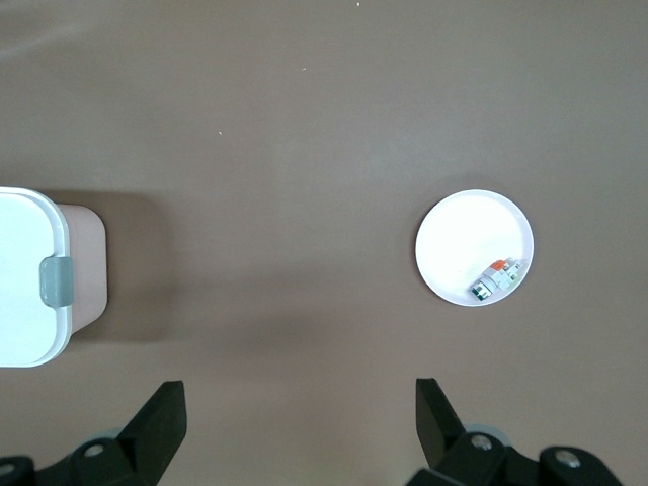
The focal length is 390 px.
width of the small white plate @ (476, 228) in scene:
184 mm.
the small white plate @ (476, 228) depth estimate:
624 mm.
